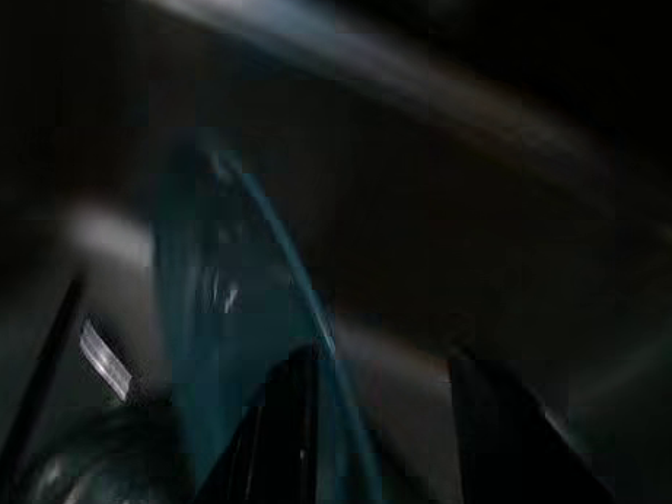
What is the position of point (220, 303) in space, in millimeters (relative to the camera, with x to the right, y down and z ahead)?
(-43, 19, 219)

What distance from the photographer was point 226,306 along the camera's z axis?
0.217m

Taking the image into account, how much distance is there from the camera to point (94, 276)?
0.371 meters

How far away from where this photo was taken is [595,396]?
0.370 m

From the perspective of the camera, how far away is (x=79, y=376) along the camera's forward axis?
32.6 cm

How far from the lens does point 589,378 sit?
0.373 meters

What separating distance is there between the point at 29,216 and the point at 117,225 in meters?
0.053

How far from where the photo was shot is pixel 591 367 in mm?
371

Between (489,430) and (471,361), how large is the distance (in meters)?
0.020

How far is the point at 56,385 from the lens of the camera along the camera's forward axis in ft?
1.045

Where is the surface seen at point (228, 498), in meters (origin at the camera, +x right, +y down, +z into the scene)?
(-0.014, 0.032, 0.074)

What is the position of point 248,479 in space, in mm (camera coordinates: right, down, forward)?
(-11, 30, 75)

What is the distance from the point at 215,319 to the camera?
0.220 metres

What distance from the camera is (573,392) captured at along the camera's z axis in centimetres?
38.2
